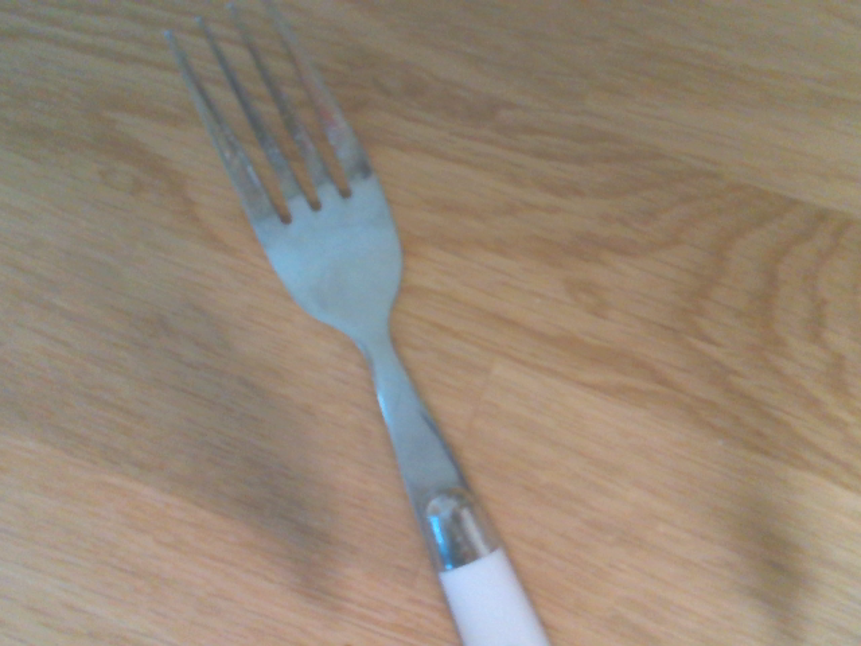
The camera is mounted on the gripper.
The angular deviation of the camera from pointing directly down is 5 degrees.
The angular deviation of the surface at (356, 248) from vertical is 87 degrees.
